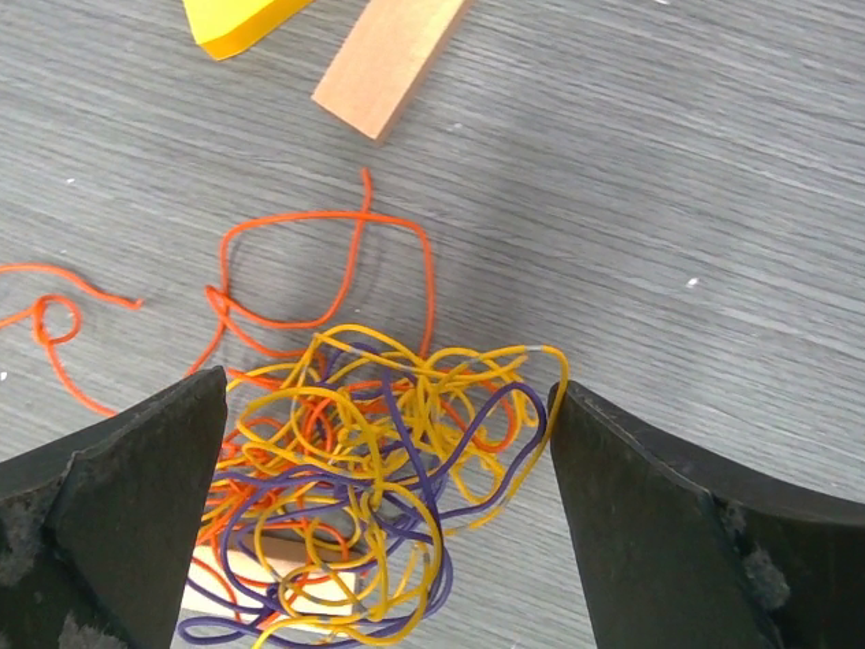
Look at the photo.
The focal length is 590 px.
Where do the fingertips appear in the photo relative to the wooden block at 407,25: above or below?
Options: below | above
below
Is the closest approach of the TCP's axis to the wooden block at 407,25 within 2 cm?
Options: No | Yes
No
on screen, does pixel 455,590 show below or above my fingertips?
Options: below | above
below
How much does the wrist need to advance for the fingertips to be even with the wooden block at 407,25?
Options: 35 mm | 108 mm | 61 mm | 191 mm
108 mm
